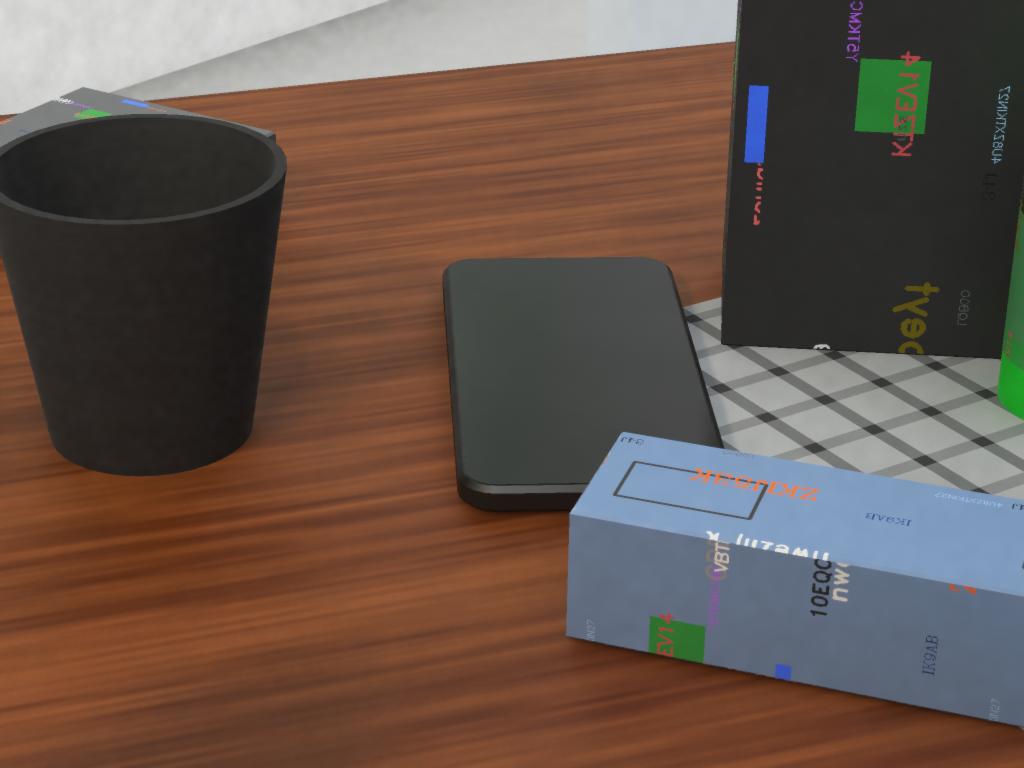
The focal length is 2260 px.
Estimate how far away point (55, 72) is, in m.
3.59
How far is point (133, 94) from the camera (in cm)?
368.5
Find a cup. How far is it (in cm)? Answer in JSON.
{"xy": [143, 291], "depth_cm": 58.6}
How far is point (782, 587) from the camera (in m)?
0.52
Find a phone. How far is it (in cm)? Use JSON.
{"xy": [564, 373], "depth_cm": 66.0}
